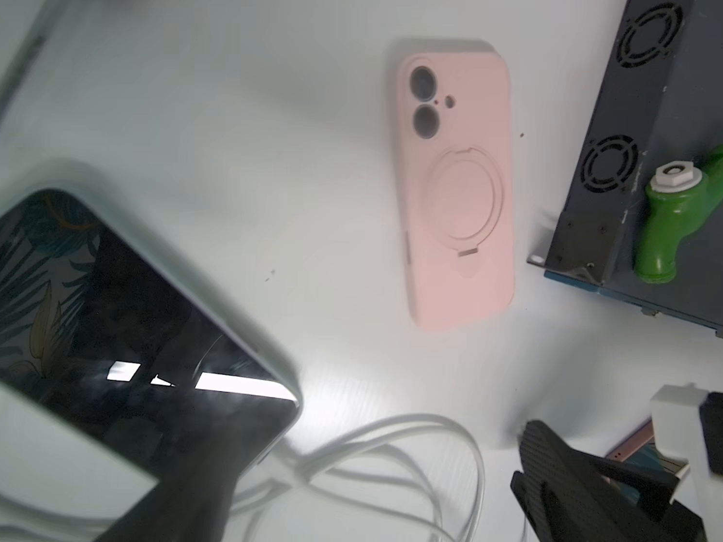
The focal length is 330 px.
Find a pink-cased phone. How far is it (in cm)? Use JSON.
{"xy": [453, 87], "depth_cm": 17.9}
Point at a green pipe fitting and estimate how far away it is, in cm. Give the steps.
Pixel: (685, 192)
Opposite edges: (655, 174), (707, 217)
Apparent size = sqrt((707 - 655)^2 + (217 - 174)^2) = 67 px
Real size: about 4.0 cm
Depth = focal length * real size / apparent size = 330 * 4.0 / 67 = 19.7 cm
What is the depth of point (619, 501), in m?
0.06
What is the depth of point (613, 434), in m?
0.31
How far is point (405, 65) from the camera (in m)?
0.17
